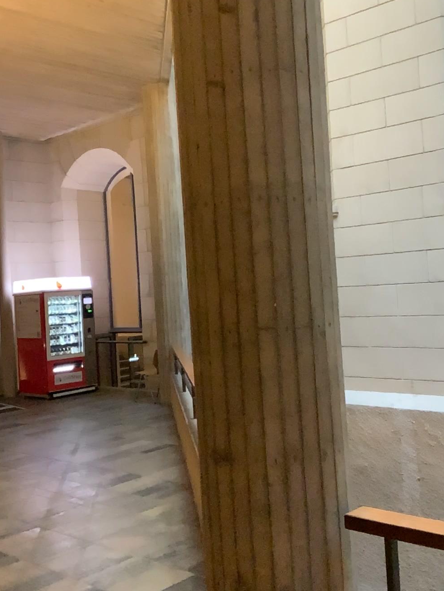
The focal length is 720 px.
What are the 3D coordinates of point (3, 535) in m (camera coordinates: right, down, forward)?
(-1.51, 1.66, 5.08)

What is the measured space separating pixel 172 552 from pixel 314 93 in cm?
324

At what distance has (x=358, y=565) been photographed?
2560mm

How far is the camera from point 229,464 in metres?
2.43

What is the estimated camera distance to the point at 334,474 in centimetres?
250

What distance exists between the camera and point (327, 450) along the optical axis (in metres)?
2.44

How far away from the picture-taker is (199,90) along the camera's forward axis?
2.42 meters

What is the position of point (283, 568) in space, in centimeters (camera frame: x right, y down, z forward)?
(20, 89, 237)

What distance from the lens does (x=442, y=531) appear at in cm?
217

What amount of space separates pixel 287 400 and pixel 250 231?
0.57 meters

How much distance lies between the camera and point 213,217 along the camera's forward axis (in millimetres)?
2416

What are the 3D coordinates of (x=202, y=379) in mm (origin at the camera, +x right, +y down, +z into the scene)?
(-66, 293, 2508)

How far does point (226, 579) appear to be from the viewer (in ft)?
8.00

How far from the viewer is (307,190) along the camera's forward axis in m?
2.39
